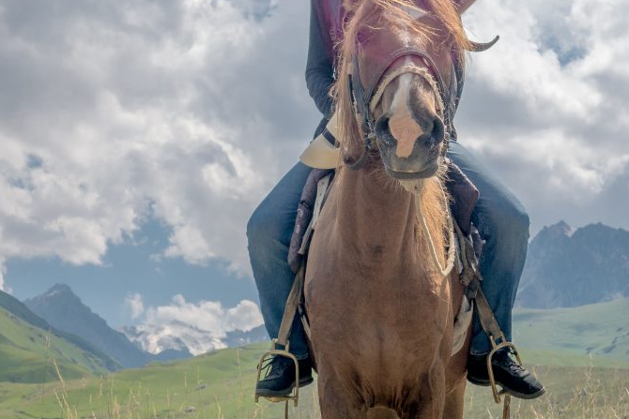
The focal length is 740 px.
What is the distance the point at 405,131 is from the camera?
10.6 ft

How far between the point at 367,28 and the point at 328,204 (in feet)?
4.37

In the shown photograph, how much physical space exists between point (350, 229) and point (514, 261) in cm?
191

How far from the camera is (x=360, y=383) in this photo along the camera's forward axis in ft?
14.1

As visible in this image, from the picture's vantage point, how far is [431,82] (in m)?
3.40

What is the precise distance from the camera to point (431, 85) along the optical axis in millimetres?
3410

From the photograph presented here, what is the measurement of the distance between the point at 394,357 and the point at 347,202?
35.8 inches

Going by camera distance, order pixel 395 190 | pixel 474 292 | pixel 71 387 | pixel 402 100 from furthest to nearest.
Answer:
1. pixel 71 387
2. pixel 474 292
3. pixel 395 190
4. pixel 402 100

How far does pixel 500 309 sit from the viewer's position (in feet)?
18.0

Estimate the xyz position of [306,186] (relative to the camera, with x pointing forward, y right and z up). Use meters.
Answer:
(5.29, -0.05, 0.17)

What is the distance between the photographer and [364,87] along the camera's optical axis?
3619 millimetres

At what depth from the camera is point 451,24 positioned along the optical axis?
3.77 meters

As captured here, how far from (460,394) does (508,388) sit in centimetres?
46

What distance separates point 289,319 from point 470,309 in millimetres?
1250

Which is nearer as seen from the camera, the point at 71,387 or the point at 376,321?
the point at 376,321

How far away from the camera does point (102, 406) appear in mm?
10433

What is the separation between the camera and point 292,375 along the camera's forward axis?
537 centimetres

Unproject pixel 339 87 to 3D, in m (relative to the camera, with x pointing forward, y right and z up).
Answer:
(3.87, 0.13, 0.64)

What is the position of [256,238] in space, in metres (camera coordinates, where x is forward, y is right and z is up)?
(5.44, -0.42, -0.21)

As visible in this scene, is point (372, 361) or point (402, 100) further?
point (372, 361)

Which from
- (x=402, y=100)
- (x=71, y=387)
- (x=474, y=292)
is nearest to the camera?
(x=402, y=100)

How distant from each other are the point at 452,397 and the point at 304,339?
1109 millimetres
